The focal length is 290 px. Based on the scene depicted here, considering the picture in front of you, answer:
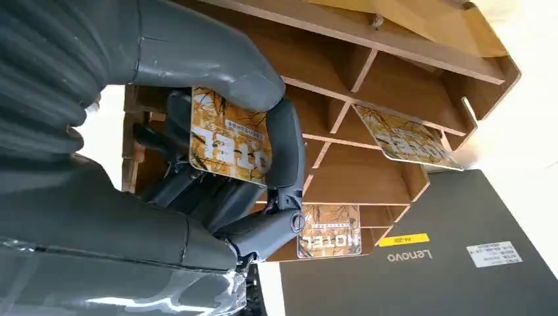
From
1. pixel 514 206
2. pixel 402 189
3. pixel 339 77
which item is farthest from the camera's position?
pixel 514 206

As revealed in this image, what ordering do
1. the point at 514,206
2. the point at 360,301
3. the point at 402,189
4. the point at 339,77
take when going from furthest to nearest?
1. the point at 514,206
2. the point at 360,301
3. the point at 402,189
4. the point at 339,77

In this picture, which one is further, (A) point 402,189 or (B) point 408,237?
(B) point 408,237

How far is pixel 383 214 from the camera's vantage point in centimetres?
23.6

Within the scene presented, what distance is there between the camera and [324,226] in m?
0.206

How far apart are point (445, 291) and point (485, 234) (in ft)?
0.370

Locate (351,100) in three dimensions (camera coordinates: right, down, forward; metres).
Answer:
(0.040, -0.033, 0.157)

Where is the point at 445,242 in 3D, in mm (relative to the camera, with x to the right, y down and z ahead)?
(235, 116, 398)

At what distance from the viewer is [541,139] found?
16.24 inches

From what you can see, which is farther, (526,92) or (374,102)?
(526,92)

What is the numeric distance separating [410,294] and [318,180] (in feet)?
0.845

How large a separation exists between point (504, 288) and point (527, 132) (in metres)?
0.210

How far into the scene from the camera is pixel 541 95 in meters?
0.304

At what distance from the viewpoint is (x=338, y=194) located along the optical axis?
0.669 ft

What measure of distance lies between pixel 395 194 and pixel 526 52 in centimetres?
17.0

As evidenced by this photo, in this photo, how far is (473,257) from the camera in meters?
0.384

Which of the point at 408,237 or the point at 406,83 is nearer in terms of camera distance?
the point at 406,83

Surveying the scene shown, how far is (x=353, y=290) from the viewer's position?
36.4cm

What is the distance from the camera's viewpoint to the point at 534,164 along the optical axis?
501 mm

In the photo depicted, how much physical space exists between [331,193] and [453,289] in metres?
0.280

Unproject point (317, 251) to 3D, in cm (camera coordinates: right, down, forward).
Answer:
(2.7, 6.5, 20.3)

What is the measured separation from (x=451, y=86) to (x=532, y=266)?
337mm

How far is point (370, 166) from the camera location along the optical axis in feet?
0.758
